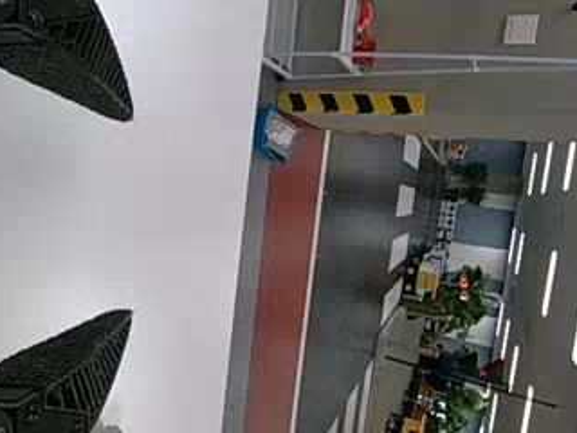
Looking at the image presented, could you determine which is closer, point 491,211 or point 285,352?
point 285,352

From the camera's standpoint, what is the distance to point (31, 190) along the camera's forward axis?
0.848 feet

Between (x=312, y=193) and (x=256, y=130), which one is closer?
(x=256, y=130)

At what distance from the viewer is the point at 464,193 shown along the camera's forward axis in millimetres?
14271

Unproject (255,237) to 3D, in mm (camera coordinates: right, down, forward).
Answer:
(-193, 119, 2251)

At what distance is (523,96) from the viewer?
1724 mm

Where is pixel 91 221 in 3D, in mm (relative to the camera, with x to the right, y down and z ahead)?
(-155, 4, 303)

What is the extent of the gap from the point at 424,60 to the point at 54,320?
1968mm

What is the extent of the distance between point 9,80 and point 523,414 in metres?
9.88

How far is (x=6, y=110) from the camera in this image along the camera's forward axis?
9.34 inches

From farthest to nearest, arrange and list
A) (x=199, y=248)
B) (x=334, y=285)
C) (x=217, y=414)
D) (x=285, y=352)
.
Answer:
(x=334, y=285) > (x=285, y=352) > (x=217, y=414) > (x=199, y=248)

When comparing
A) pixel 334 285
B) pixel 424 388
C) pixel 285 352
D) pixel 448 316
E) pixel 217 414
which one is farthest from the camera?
pixel 424 388

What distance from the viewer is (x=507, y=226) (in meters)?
13.90

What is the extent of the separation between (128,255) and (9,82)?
160 millimetres

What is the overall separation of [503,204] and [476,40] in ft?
45.53

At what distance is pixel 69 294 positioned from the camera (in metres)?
0.29

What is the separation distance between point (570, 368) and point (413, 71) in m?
5.85

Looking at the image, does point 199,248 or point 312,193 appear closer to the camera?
point 199,248

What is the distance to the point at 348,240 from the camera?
4184 mm

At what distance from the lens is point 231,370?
2.21 meters

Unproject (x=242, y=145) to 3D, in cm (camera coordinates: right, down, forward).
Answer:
(-5.6, -8.6, 47.1)

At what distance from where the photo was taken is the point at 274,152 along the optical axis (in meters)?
2.14

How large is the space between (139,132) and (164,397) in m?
0.28
